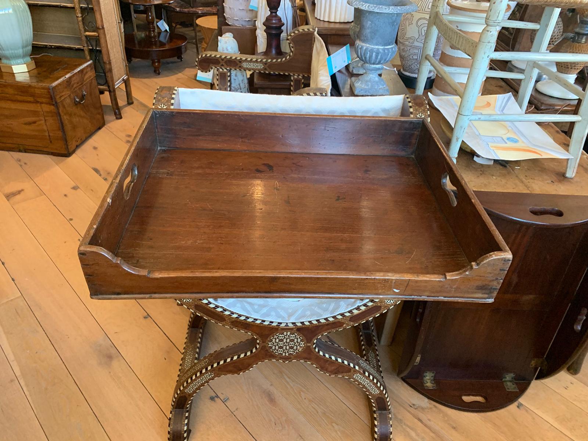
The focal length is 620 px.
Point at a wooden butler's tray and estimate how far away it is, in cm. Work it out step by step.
Location: (290, 212)
Edge pixels: (99, 206), (487, 218)
Apparent size = √((487 - 99)² + (218 - 206)²) = 388 px
Physical size ≈ 73.8 cm
Distance = focal length · physical size / apparent size = 620 · 73.8 / 388 = 117.9 cm
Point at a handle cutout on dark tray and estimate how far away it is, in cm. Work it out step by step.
Location: (449, 189)
Edge pixels: (443, 173), (455, 204)
Apparent size = √((455 - 443)² + (204 - 173)²) = 33 px
Physical size ≈ 6.6 cm
Distance = focal length · physical size / apparent size = 620 · 6.6 / 33 = 124.0 cm
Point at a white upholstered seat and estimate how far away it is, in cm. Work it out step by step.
Location: (288, 308)
Edge pixels: (207, 302), (368, 303)
Apparent size = √((368 - 207)² + (303 - 302)²) = 161 px
Physical size ≈ 34.3 cm
Distance = focal length · physical size / apparent size = 620 · 34.3 / 161 = 132.1 cm
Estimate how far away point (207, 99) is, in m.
1.431
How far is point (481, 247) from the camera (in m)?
1.069
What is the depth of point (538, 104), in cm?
172.0
